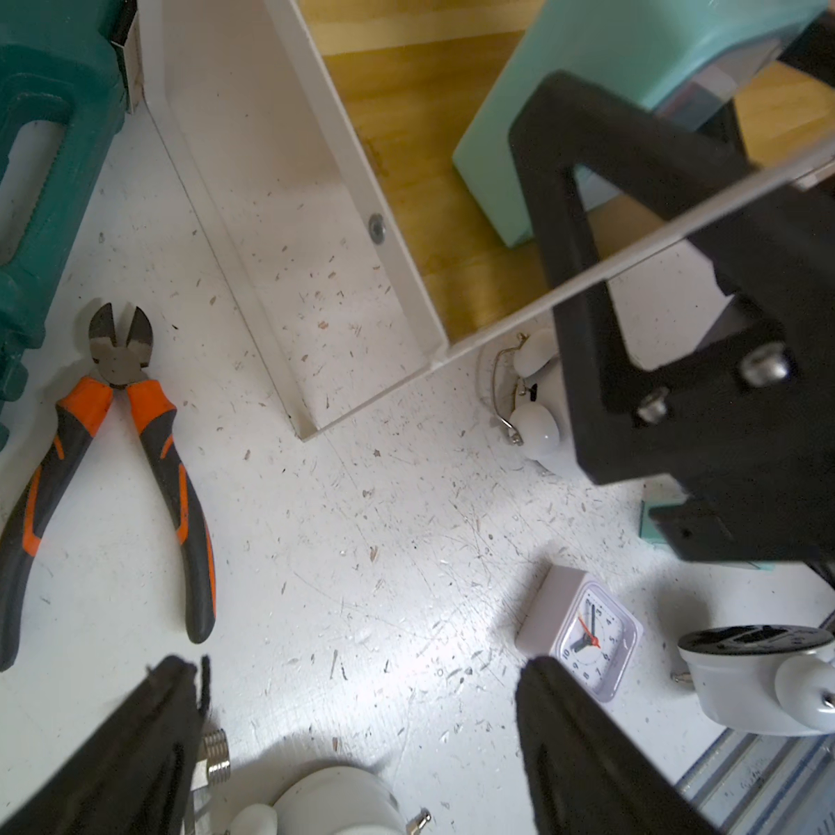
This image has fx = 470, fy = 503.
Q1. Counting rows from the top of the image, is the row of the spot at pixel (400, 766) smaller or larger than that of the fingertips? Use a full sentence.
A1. The row number is larger for the spot at pixel (400, 766).

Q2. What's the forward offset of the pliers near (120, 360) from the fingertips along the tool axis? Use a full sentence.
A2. Ignoring sideways offset, the pliers near (120, 360) is ahead of the fingertips along the gripper's axis by 0.149 m.

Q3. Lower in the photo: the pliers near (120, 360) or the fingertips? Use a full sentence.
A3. In the photo, the fingertips appear lower than the pliers near (120, 360).

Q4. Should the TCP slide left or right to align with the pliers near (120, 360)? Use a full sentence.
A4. Aligning the TCP with the pliers near (120, 360) requires a shift to the left.

